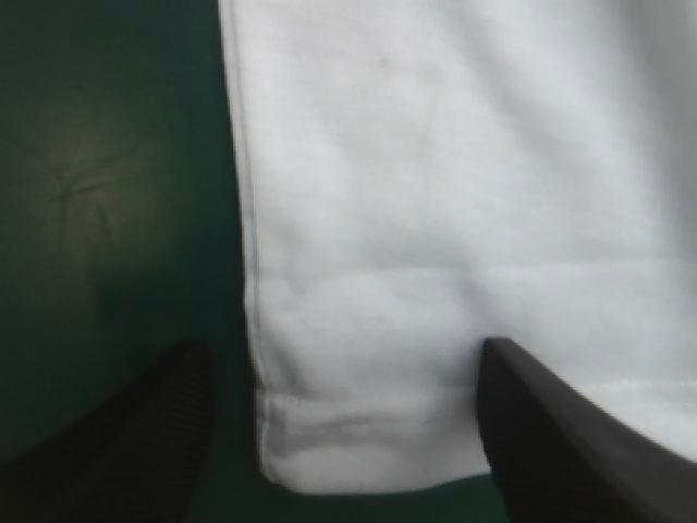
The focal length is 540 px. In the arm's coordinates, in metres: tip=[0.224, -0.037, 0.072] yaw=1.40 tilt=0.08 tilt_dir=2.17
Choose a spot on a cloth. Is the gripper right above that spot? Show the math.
Cloth: at (465, 171)
Going straight down, the gripper lands at: (351, 376)
Offset right in the picture ≈ 0.025 m
Offset up in the picture ≈ 0.045 m
Picture right, in the arm's axes = (cos(yaw), sin(yaw)) = (cos(1.40), sin(1.40)) = (0.170, 0.985)
Picture up, in the arm's axes = (-sin(yaw), cos(yaw)) = (-0.985, 0.170)
Move = offset right × picture right + offset up × picture up = 0.025 × (0.170, 0.985) + 0.045 × (-0.985, 0.170) = (-0.040, 0.032) m
Target = tip + move = (0.224, -0.037) + (-0.040, 0.032) = (0.184, -0.005) m
Length of the move = √((-0.040)² + 0.032²) = 0.051 m
Lined up (within 0.02 m)? 0.051 ≥ 0.02, so no
